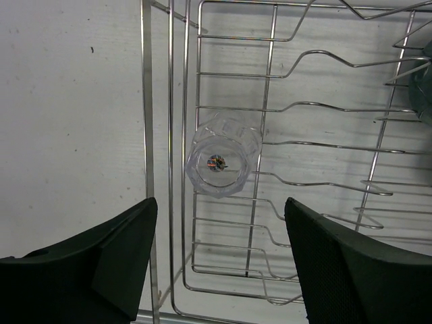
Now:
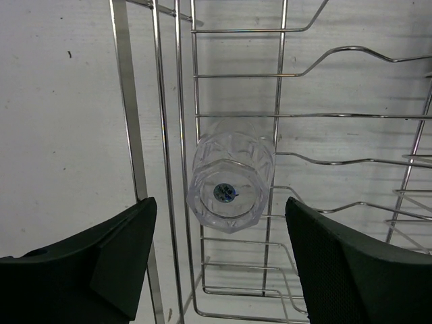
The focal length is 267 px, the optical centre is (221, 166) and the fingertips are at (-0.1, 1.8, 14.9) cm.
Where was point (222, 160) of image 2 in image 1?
[217, 136]
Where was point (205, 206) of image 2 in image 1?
[200, 176]
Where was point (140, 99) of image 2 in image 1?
[153, 93]
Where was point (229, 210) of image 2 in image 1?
[219, 181]
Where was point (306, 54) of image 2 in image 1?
[291, 62]
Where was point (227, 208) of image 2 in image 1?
[218, 178]
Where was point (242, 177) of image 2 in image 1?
[232, 151]
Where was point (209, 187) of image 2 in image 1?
[204, 159]
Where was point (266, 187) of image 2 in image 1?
[251, 162]
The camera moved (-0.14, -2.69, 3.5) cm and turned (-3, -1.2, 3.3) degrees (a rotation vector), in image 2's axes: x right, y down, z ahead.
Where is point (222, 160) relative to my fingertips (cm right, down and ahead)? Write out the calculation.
Match in image 1: (217, 136)
Lens distortion: small
Corrected for the turn = (217, 136) rotated by (3, 1.2, -3.3) degrees = (220, 122)
Shift in y = 122 - 160 = -38 px
Pixels from centre = 122 - 166 = -44 px
Depth = (focal length * move down - pixels from centre * move ahead) / shift = (267 * (-2.69) - (-44) * 3.5) / (-38) = (-718.23 - (-154)) / (-38) = -564.23 / (-38) = 14.8 cm
Right of the camera = (x - centre x) * depth / focal length = (222 - 221) * 14.8 / 267 = 0.1 cm
Down from the camera = (y - centre y) * depth / focal length = (160 - 166) * 14.8 / 267 = -0.3 cm
From the fingertips = (right, down, depth) - fingertips = (0.1, -0.3, 14.8) - (-0.1, 1.8, 14.9) = (0.2, -2.1, -0.1) cm
Would closing now pinch that exact spot? no
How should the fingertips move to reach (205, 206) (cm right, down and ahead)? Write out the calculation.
Match in image 1: (200, 176)
Lens distortion: small
Corrected for the turn = (200, 176) rotated by (3, 1.2, -3.3) degrees = (206, 163)
Shift in y = 163 - 206 = -43 px
Pixels from centre = 163 - 166 = -3 px
Depth = (focal length * move down - pixels from centre * move ahead) / shift = (267 * (-2.69) - (-3) * 3.5) / (-43) = (-718.23 - (-10.5)) / (-43) = -707.73 / (-43) = 16.5 cm
Right of the camera = (x - centre x) * depth / focal length = (205 - 221) * 16.5 / 267 = -1.0 cm
Down from the camera = (y - centre y) * depth / focal length = (206 - 166) * 16.5 / 267 = 2.5 cm
From the fingertips = (right, down, depth) - fingertips = (-1.0, 2.5, 16.5) - (-0.1, 1.8, 14.9) = (-0.9, 0.7, 1.6) cm
Would closing now pinch that exact spot? maybe
